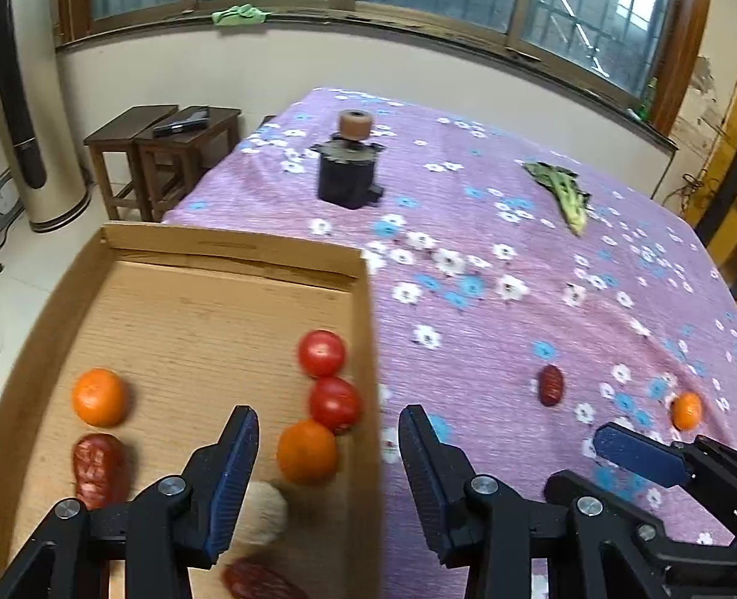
Could you estimate how far the cardboard box at pixel (238, 249) is from the camera?
24.9 cm
Give a pixel on a green vegetable, and its distance along the optical axis in centimeters.
(561, 192), 46.4 cm
